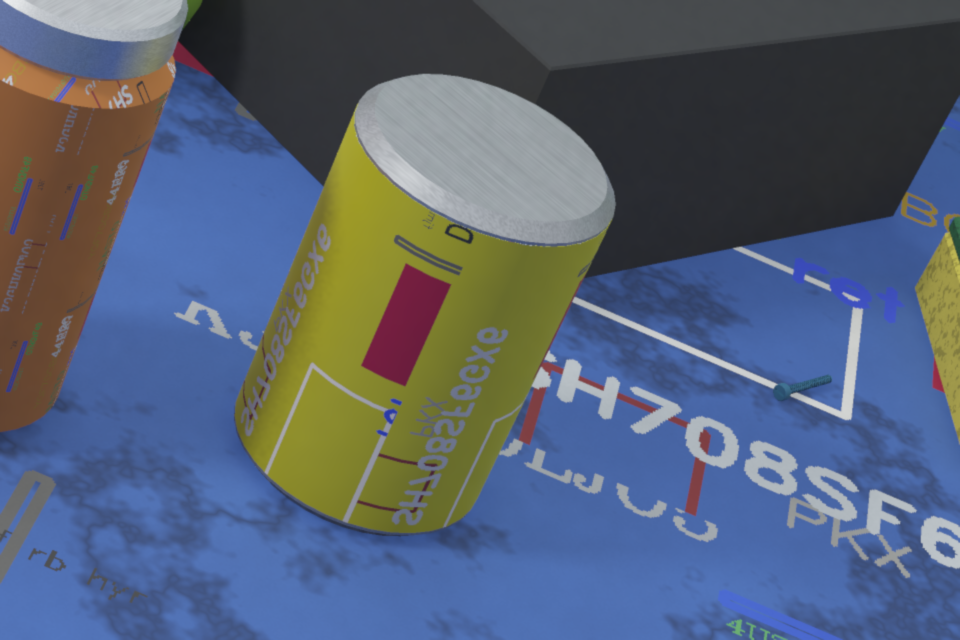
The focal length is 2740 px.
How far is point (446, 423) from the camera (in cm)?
73.3
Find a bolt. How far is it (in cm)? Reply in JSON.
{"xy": [787, 390], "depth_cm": 89.1}
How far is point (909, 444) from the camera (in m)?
0.903
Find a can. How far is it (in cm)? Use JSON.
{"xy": [421, 303], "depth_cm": 71.0}
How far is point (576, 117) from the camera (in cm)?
84.2
